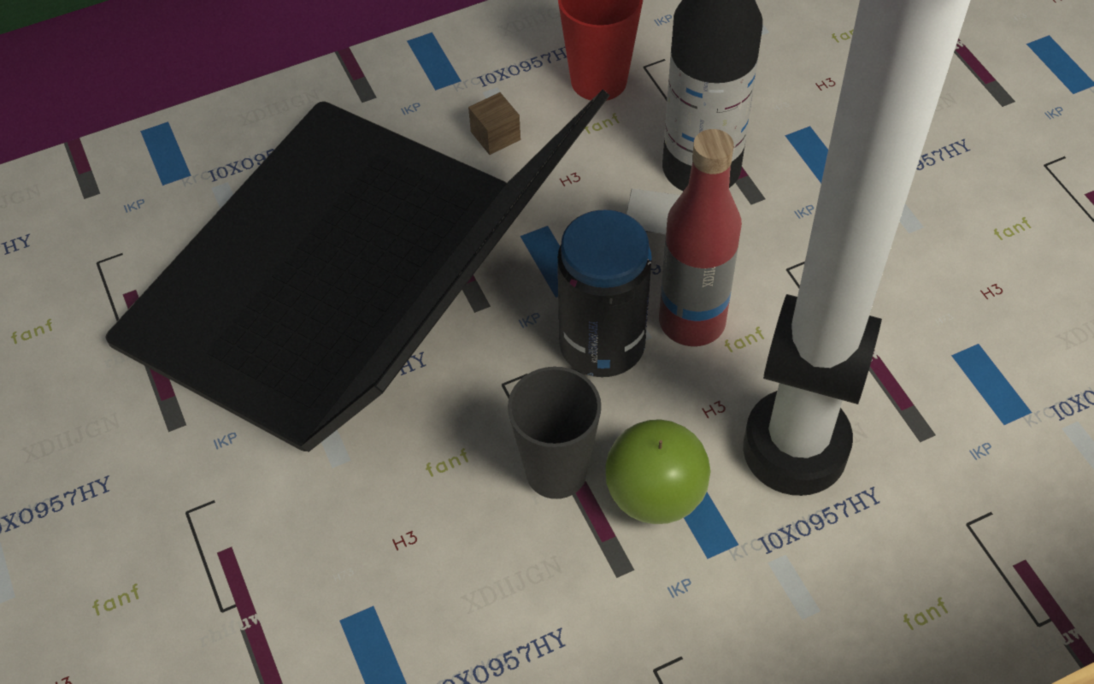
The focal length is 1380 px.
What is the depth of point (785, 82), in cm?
138.4
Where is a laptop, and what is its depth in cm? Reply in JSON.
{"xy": [326, 272], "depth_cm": 124.8}
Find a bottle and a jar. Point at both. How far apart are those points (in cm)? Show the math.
Bottle: pixel (701, 247), depth ≈ 109.5 cm
Jar: pixel (603, 292), depth ≈ 108.8 cm
Offset in the image plane ≈ 8.6 cm
Depth offset = 109.5 − 108.8 = 0.7 cm
Total distance = √(offset in the image plane² + depth offset²) = √(8.6² + 0.7²) = 8.6 cm
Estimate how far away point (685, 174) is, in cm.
128.9
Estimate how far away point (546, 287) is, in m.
1.250
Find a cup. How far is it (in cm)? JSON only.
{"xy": [555, 420], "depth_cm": 112.6}
